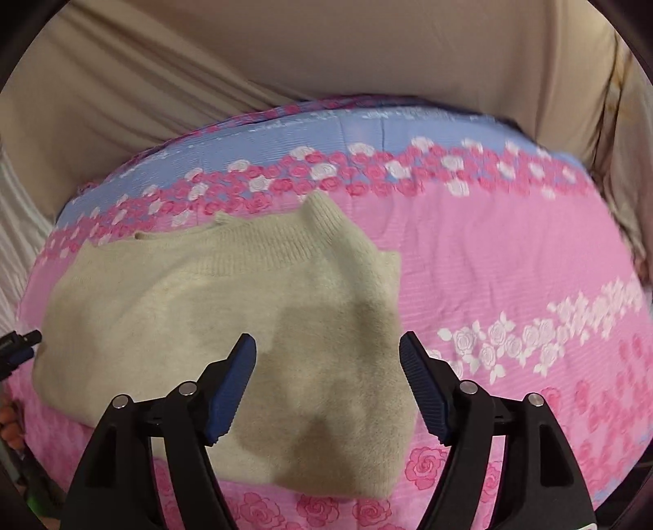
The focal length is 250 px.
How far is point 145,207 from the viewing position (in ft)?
1.129

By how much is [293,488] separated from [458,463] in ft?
0.411

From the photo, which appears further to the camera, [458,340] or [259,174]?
[259,174]

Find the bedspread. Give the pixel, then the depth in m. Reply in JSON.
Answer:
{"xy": [510, 265], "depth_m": 0.226}

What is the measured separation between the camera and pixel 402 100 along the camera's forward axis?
0.425 meters

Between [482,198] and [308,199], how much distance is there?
0.750ft

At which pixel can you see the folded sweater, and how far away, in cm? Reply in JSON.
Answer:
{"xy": [229, 326], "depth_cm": 18.8}

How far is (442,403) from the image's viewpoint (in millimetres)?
68

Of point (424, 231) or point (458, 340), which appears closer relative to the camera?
point (458, 340)

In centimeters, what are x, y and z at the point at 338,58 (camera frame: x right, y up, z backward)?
(1.8, 37.7, -32.3)

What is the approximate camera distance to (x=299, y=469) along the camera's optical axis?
12.1 centimetres

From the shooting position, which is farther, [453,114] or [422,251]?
[453,114]

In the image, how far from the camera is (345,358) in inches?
6.18

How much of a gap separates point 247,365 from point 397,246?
0.649 feet

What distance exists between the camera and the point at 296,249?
23.0 cm

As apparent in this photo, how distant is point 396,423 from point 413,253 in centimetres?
16.9

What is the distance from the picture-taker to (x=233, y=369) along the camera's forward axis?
0.285 feet

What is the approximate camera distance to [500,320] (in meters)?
0.197

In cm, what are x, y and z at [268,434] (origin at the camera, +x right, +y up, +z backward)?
(-3.8, -10.4, -13.6)
